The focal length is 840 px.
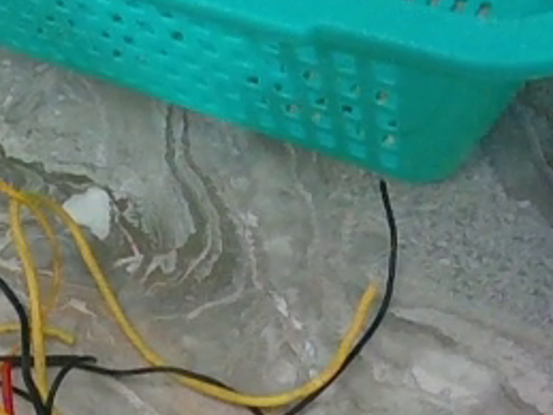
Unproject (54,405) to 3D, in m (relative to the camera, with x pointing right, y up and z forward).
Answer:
(-0.069, -0.062, 0.250)

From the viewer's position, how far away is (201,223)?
0.28m

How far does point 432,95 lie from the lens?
0.22 meters

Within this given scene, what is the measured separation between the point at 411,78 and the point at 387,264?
0.241ft

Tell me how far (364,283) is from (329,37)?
10.2cm

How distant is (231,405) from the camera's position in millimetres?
249

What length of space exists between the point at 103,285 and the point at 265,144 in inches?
3.03

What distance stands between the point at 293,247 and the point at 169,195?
48 mm

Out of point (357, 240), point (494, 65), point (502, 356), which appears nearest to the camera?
point (494, 65)

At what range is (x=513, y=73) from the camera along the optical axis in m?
0.18

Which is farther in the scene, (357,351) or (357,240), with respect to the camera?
(357,240)

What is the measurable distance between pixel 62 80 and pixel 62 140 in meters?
0.03

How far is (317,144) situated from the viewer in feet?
0.93

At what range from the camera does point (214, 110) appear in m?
0.29

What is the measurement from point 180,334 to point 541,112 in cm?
14.3

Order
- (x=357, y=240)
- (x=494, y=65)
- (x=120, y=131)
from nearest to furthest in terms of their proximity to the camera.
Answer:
(x=494, y=65) → (x=357, y=240) → (x=120, y=131)

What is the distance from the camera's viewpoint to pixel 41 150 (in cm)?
30.5

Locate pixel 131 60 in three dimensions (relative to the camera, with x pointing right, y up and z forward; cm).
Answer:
(-4.9, 4.8, 28.2)

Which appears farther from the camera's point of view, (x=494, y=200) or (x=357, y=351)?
(x=494, y=200)

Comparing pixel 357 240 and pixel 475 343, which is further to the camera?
pixel 357 240

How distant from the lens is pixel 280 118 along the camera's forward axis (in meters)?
0.28

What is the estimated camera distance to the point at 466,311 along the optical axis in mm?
263

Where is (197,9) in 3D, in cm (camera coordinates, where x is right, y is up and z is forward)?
(-1.8, 4.4, 19.6)
